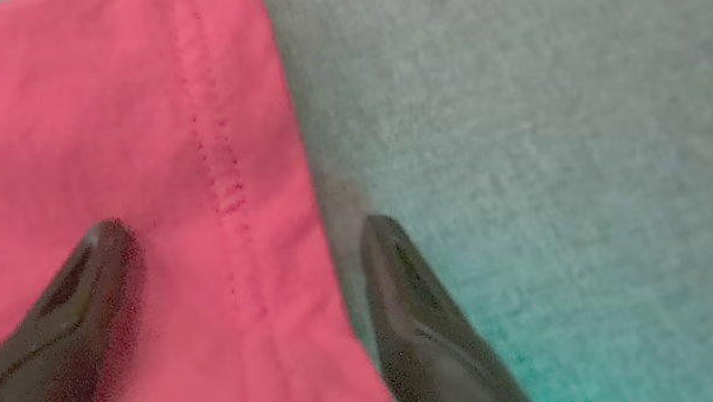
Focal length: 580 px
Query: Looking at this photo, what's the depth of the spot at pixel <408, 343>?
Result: Estimated at 8.4 cm.
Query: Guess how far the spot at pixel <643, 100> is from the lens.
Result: Its depth is about 11.8 cm.
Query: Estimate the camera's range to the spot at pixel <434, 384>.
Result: It's 7.9 cm away.
